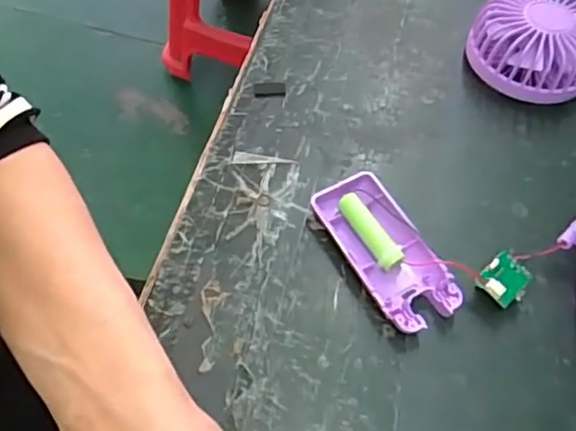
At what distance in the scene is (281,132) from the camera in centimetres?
39.7

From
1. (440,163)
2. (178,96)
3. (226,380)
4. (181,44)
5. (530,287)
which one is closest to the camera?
(226,380)

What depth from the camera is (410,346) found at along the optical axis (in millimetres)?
333

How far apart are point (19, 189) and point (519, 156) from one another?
30.8 centimetres

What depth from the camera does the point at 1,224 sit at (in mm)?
280

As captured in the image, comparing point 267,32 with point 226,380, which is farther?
point 267,32

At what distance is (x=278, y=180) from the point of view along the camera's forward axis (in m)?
0.38

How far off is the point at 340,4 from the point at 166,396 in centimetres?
34.4

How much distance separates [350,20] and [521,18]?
0.407 feet

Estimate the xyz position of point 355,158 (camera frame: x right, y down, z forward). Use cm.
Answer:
(4.4, -3.9, 39.0)

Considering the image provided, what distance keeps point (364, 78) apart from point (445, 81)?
0.06m

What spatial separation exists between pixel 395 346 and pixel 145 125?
3.543 ft

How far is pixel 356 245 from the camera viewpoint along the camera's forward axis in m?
0.35

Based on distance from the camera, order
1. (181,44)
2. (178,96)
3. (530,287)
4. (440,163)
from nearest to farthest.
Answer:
(530,287) < (440,163) < (181,44) < (178,96)

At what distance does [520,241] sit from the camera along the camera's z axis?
37.6 cm

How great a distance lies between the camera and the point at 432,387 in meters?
0.32

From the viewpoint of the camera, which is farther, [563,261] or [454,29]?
[454,29]

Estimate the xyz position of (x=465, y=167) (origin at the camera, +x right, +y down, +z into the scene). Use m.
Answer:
(0.115, -0.033, 0.391)

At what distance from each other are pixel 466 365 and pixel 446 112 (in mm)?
172

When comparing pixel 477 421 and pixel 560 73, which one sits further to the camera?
pixel 560 73

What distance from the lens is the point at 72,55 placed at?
4.674 feet

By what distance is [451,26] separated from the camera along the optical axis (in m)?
0.46

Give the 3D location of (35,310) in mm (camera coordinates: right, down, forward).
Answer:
(-113, 41, 263)
